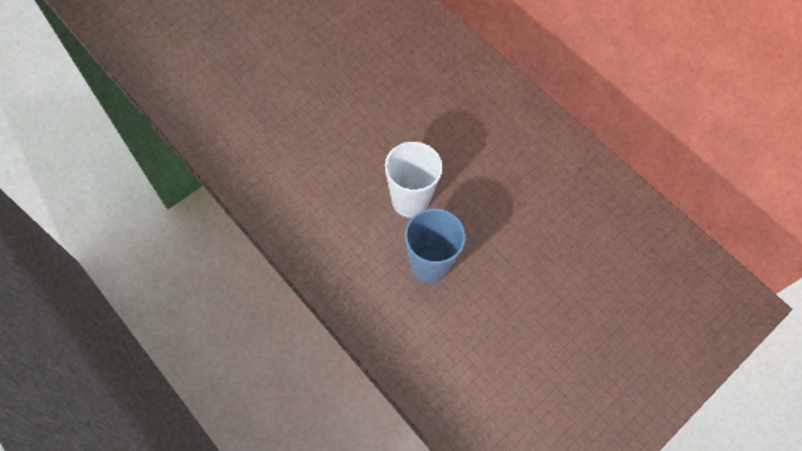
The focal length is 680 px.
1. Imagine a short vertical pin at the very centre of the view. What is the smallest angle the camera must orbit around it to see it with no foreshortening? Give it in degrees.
65°
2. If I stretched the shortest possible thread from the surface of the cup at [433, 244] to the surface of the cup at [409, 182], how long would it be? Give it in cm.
2.9 centimeters
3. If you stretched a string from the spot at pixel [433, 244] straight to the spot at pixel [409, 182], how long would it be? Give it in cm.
11.1 centimeters
